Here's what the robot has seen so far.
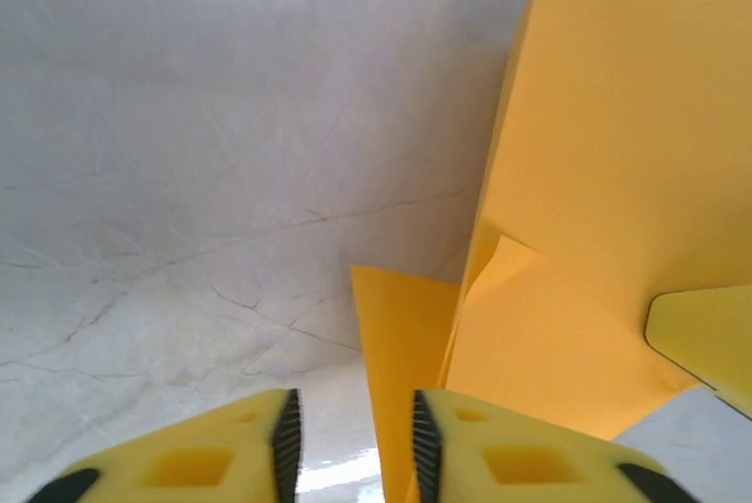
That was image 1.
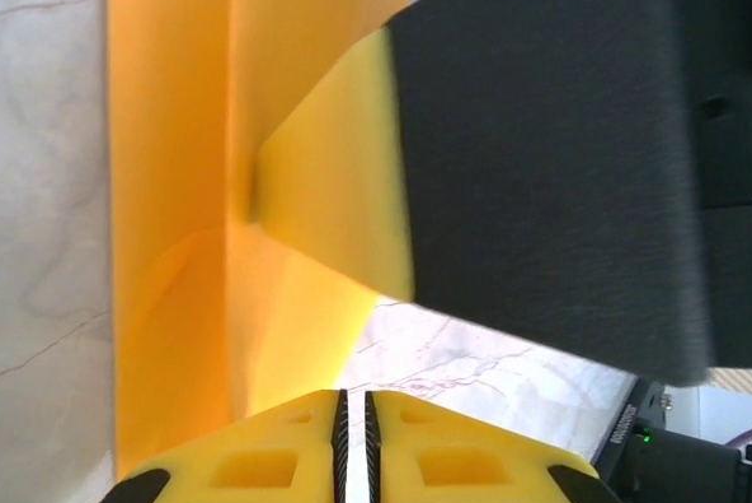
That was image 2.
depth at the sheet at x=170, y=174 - 10.1 cm
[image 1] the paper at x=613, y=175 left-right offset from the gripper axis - 8.5 cm to the right
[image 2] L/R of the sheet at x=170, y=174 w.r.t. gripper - left
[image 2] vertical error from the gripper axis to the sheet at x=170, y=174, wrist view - 3.8 cm up
